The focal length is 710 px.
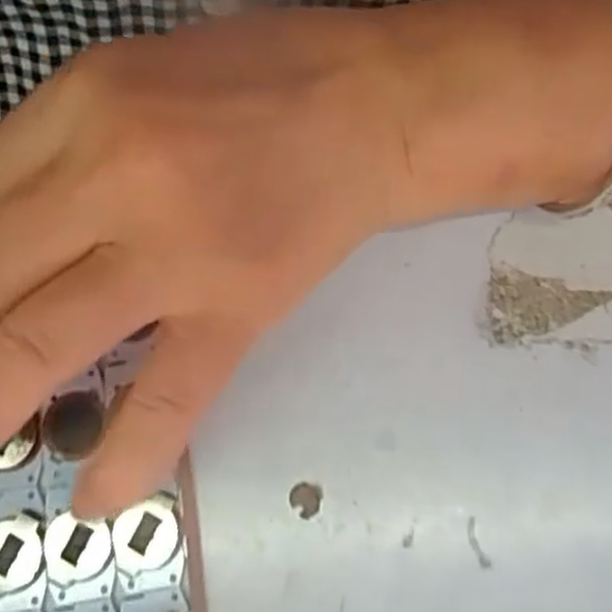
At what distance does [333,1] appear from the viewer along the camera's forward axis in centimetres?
22.3

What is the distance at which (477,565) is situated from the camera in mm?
204

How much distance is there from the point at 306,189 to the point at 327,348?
62 millimetres

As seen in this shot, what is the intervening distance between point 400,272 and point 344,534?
0.243 feet

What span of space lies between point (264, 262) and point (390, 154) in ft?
0.133

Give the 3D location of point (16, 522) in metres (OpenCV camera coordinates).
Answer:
(-0.077, 0.056, 0.198)

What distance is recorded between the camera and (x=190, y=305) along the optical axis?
15.8 cm

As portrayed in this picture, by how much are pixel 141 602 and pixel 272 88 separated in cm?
13.7

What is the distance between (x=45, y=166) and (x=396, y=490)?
4.98 inches

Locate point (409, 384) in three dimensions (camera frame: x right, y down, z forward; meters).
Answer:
(0.029, 0.021, 0.210)

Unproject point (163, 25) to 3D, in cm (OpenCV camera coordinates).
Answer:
(-4.8, -9.6, 23.1)

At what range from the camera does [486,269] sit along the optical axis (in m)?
0.218

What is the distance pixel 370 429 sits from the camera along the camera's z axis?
20.9cm

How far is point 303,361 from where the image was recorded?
209 mm

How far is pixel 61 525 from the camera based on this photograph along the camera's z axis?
0.198 metres

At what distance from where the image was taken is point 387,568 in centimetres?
20.3

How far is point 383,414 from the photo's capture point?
210 millimetres
